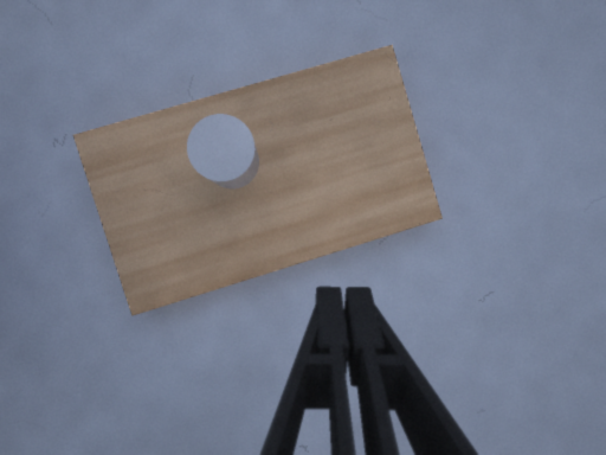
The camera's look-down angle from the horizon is 86°.
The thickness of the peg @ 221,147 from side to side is 20 mm.
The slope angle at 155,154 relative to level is 0°.
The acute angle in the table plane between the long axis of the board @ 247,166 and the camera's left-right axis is 17°.
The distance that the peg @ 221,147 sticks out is 29 mm.
